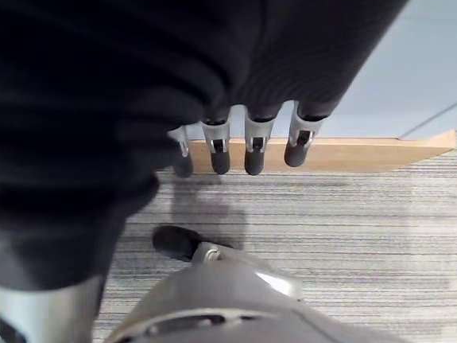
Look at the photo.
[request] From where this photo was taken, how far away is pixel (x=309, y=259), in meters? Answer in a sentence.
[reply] It's 0.568 m away.
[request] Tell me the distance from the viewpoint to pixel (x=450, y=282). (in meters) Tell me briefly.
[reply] Approximately 0.586 m.
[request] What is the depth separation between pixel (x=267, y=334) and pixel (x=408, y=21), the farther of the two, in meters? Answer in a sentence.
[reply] Pixel (x=408, y=21) sits 0.094 m further back.
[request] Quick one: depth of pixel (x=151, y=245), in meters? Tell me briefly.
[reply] Close to 0.547 m.
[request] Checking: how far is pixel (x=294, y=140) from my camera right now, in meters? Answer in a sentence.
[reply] Its depth is about 0.197 m.
